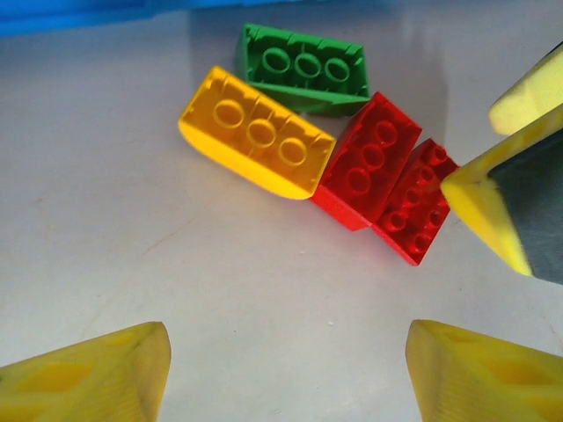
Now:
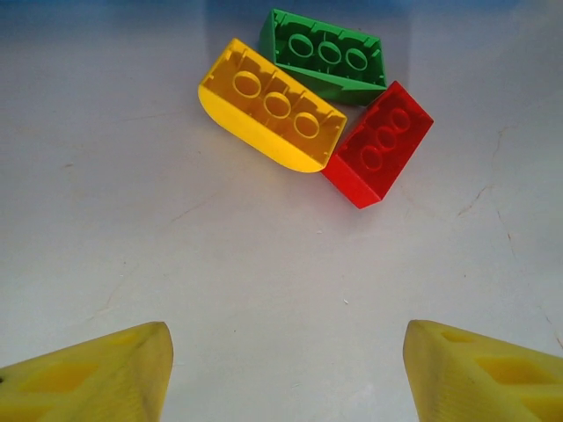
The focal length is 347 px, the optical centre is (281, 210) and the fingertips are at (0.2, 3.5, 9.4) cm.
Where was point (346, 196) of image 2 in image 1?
[336, 219]
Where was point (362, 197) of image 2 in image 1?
[352, 222]
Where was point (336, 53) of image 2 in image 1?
[315, 64]
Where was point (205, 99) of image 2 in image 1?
[185, 133]
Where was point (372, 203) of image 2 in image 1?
[362, 228]
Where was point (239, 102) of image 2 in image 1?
[222, 133]
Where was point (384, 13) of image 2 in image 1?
[375, 12]
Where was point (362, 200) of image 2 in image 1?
[352, 225]
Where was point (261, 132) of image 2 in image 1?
[245, 161]
